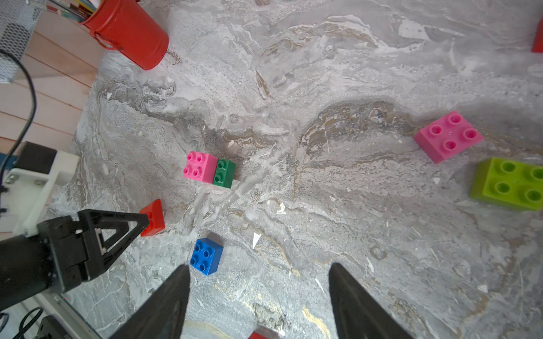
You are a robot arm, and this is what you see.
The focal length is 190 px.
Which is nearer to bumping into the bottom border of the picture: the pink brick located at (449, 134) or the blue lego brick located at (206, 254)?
the blue lego brick
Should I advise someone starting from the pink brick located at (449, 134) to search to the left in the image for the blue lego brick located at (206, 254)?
yes
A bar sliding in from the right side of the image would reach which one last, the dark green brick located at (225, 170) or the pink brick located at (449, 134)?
the dark green brick
